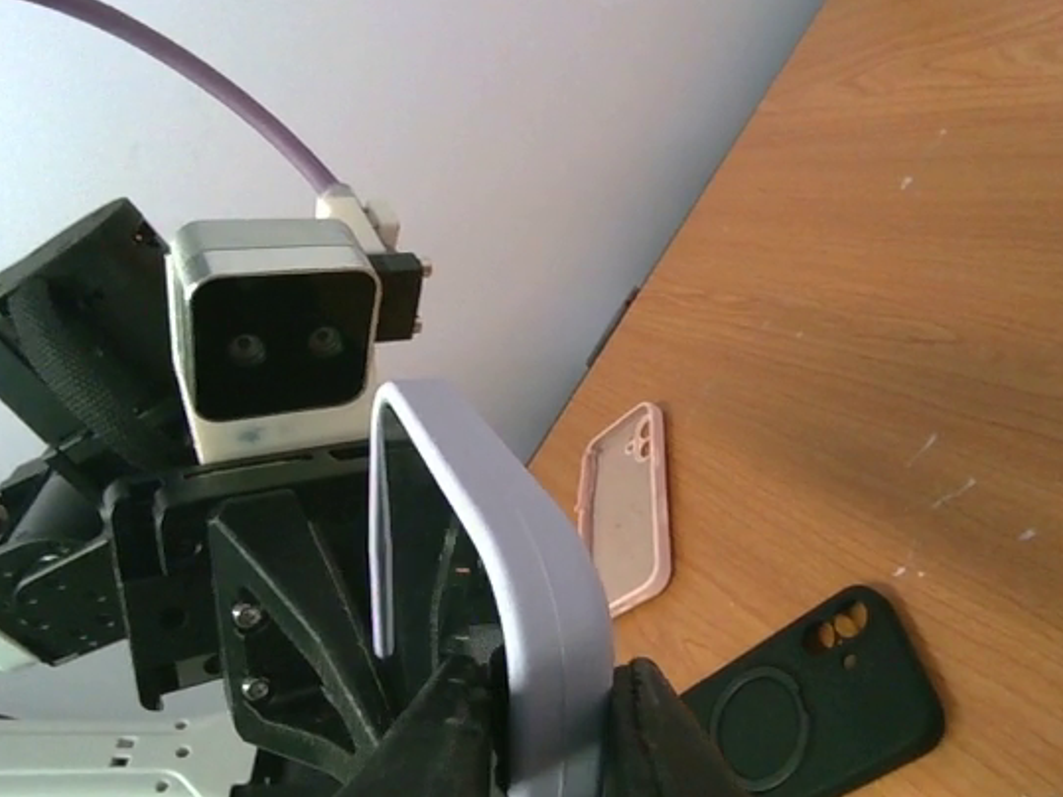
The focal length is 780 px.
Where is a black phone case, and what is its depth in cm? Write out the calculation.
Location: (815, 713)
Opposite edges: (775, 633), (871, 780)
Span in the image = sqrt((871 - 775)**2 + (780 - 633)**2) = 176 px
Actual span ~ 7.6 cm
Depth = focal length * actual span / span in the image = 780 * 7.6 / 176 = 33.7 cm
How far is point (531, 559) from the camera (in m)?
0.086
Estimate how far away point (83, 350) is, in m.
0.230
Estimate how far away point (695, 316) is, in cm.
57.1
